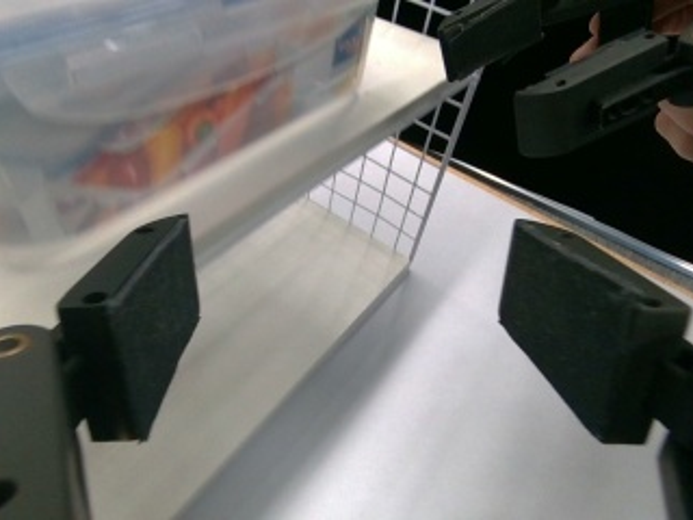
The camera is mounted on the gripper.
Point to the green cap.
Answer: I can't see the green cap here.
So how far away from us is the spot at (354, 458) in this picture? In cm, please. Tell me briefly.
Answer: Depth: 31.5 cm.
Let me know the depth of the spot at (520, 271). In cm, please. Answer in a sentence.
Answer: The spot at (520, 271) sits about 10.5 cm away.
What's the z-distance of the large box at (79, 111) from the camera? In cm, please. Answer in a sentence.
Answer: The camera is 11.6 cm from the large box at (79, 111).
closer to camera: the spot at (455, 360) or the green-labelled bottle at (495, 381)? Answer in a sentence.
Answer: This photo doesn't show any green-labelled bottle.
